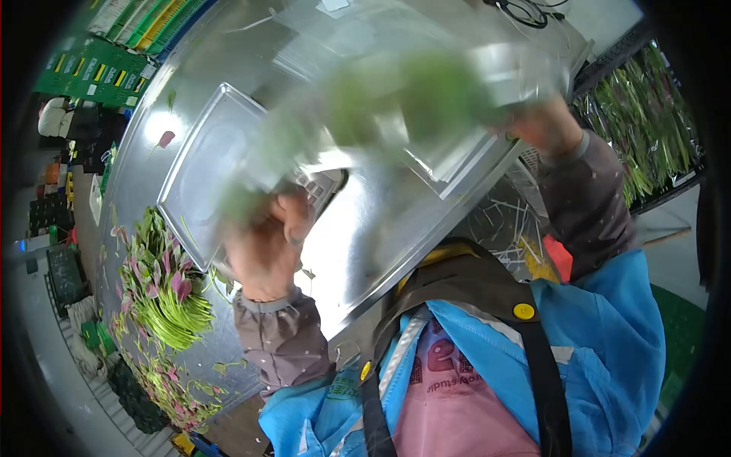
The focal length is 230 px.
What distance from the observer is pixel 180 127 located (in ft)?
1.693

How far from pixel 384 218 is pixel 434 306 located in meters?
0.255

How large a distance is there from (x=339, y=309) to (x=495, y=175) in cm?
43.2

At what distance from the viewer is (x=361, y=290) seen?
19.11 inches

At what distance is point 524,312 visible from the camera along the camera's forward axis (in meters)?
0.182

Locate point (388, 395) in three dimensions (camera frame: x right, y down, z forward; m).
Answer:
(0.028, 0.149, 0.177)

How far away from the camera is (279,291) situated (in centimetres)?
20.5

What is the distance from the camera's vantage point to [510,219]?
1126mm

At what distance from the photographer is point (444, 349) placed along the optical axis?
7.72 inches

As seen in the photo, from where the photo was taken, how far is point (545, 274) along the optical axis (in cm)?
109.2

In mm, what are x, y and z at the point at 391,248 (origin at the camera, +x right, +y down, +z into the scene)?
(67, 30, 469)

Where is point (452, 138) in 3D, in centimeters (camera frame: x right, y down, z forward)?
(19.1, -19.1, 41.6)

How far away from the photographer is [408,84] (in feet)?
1.314

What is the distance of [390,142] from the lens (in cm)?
43.5
